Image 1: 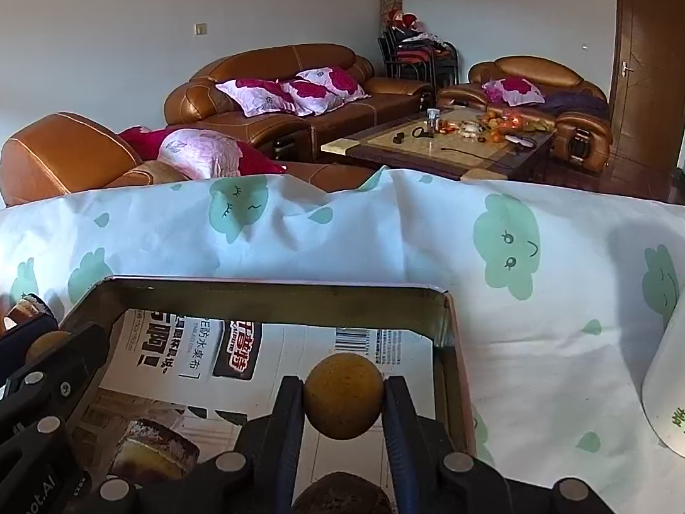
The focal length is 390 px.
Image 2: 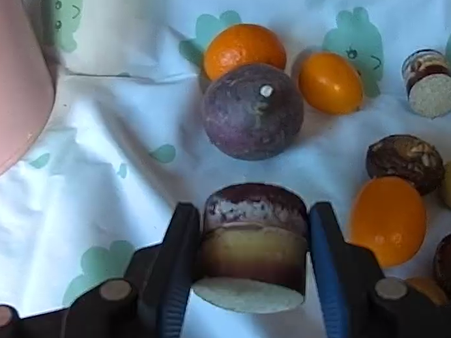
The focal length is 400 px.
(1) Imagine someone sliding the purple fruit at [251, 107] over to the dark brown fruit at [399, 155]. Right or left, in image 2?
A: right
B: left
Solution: A
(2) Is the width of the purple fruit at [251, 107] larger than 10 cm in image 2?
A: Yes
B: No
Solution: B
